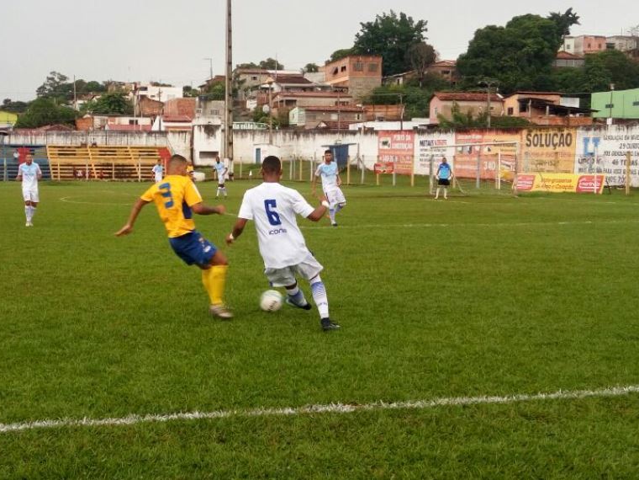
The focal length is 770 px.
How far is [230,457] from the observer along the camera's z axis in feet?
14.7

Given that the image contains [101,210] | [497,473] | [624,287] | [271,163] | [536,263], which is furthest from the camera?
[101,210]

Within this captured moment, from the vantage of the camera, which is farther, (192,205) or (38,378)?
(192,205)

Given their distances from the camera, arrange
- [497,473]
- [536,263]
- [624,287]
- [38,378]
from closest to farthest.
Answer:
[497,473], [38,378], [624,287], [536,263]

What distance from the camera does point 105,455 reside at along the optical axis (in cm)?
449

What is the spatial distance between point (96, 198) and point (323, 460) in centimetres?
2771

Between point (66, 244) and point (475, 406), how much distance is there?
10922 millimetres

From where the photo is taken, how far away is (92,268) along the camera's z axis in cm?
1155

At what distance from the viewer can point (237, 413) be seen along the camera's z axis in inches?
204

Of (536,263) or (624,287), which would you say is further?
(536,263)

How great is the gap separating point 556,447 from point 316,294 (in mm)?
3395

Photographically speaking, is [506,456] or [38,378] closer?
[506,456]

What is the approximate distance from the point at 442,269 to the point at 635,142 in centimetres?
2627

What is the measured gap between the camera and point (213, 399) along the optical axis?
545 cm

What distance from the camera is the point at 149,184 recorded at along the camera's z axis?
47220 millimetres

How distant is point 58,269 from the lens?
11456 mm

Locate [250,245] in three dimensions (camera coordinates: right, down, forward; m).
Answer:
(-1.31, 0.10, 14.71)

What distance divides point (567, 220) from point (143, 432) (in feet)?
56.1

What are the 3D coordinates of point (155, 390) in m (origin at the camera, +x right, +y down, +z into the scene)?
(-1.20, 1.10, 5.64)

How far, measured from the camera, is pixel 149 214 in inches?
874

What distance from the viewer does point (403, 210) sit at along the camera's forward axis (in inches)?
929

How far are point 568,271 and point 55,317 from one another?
7.22 metres

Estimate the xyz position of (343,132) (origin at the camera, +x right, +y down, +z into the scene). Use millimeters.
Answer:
(1816, -8147, 58647)
